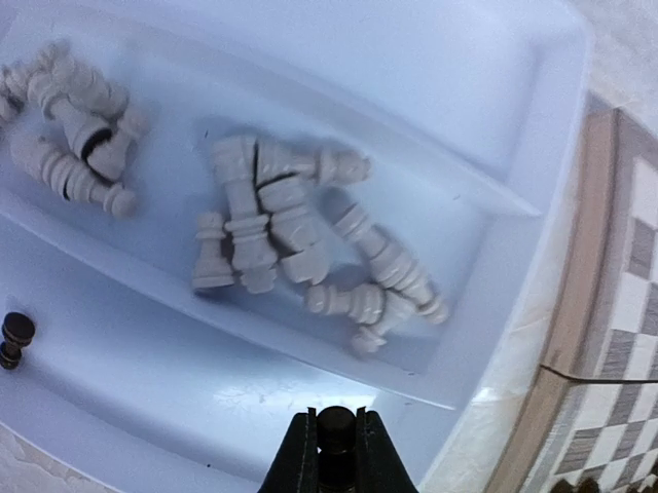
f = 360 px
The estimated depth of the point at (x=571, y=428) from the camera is 0.14 m.
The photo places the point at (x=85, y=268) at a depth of 0.13 m.
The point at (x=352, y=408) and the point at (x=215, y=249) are 0.09 m apart.
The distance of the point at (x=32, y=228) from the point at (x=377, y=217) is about 0.14 m.
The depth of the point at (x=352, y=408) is 0.15 m.
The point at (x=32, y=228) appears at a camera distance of 0.11 m.
